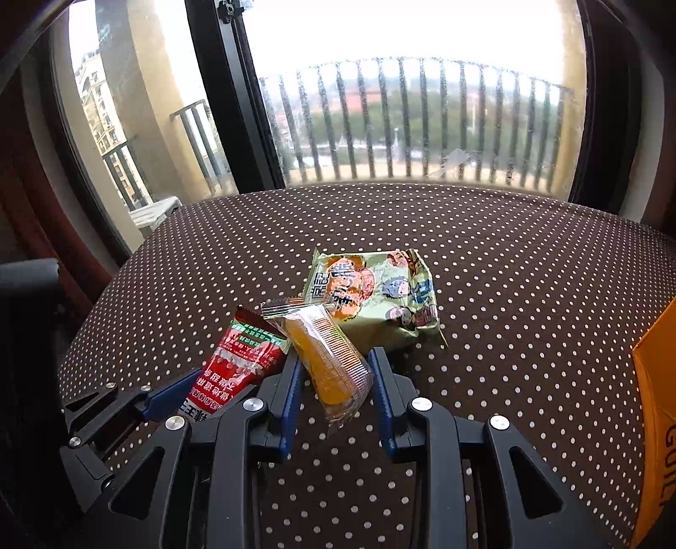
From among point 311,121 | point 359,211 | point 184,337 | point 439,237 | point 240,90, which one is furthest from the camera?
point 311,121

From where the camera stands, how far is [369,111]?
412mm

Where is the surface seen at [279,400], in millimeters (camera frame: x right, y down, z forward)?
(-21, 38, 85)

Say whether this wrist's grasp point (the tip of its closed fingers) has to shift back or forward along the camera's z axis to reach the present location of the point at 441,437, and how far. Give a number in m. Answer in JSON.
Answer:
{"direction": "back", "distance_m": 0.066}

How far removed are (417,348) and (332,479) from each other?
9.9 centimetres

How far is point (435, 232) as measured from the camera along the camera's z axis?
9.73 inches

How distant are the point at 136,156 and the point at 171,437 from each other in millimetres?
2629

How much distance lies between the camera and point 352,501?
10.8cm

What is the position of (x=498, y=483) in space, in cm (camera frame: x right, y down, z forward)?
(4.1, 5.0, 4.5)

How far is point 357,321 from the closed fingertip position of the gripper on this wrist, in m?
0.028

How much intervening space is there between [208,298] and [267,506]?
18.8 cm

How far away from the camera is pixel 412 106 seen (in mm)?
391

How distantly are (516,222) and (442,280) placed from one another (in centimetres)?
14.6

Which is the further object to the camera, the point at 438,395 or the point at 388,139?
the point at 388,139

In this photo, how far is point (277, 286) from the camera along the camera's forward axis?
22.6 centimetres

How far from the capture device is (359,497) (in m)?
0.109

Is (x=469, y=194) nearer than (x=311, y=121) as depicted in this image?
Yes

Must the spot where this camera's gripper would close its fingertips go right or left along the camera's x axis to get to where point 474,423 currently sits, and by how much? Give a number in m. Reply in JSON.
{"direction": "right", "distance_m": 0.044}

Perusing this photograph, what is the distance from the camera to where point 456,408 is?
135 mm

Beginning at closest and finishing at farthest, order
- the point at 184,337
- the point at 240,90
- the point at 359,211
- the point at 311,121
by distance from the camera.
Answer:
the point at 184,337
the point at 359,211
the point at 240,90
the point at 311,121

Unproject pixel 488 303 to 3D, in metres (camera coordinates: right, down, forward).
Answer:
(0.116, 0.009, 0.182)

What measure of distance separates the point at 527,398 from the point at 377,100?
50.4cm

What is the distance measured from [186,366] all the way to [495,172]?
619 millimetres

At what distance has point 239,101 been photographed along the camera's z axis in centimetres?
35.0

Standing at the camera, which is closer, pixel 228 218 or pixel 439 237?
pixel 439 237

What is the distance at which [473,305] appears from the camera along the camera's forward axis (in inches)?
7.18

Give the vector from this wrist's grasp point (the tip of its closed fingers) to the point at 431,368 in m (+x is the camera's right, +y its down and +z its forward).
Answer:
(0.057, 0.013, 0.027)
